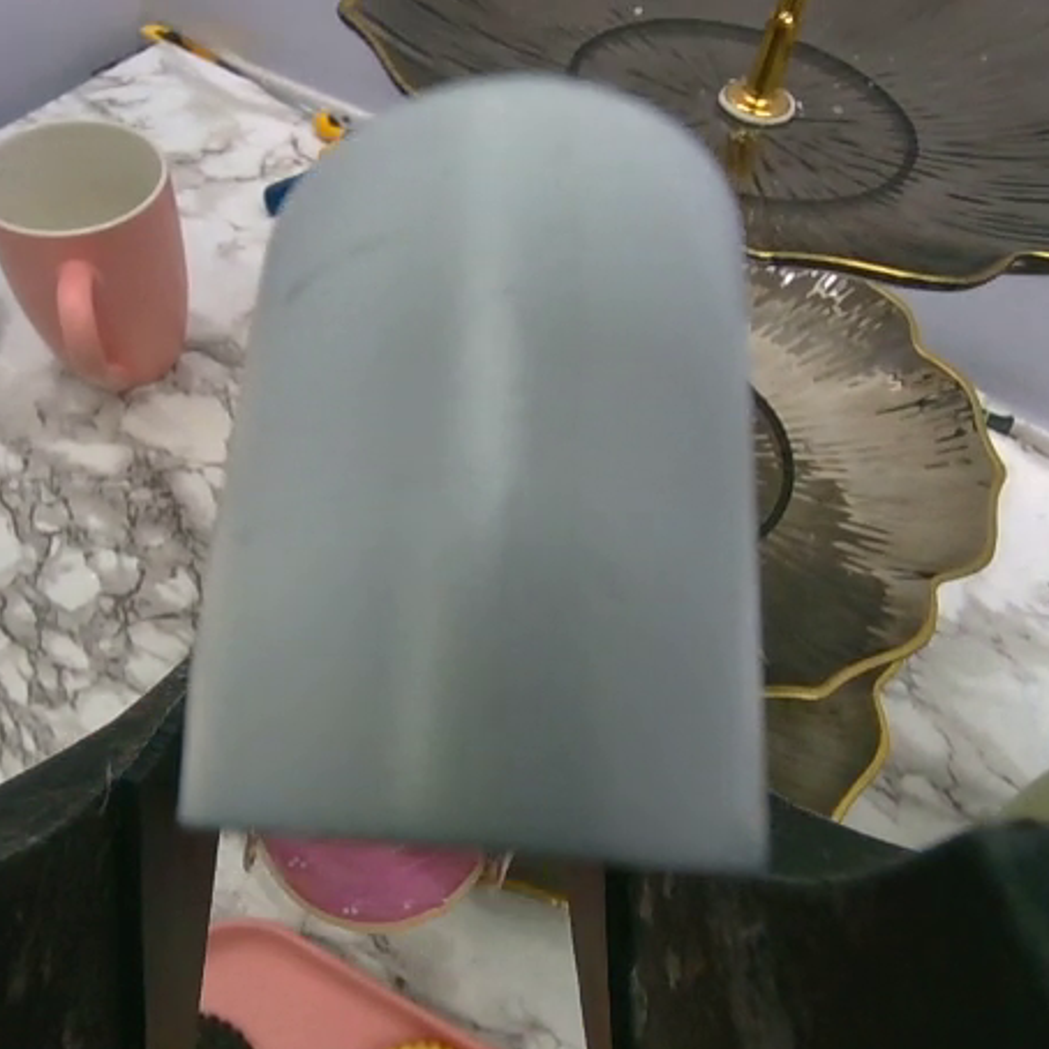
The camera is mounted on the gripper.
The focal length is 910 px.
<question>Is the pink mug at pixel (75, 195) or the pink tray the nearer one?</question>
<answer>The pink tray.</answer>
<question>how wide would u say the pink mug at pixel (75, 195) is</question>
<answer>7.5 centimetres.</answer>
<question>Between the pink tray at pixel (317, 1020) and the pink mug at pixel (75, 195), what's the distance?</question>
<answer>36.8 centimetres.</answer>
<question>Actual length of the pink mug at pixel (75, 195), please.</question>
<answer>11.9 centimetres.</answer>
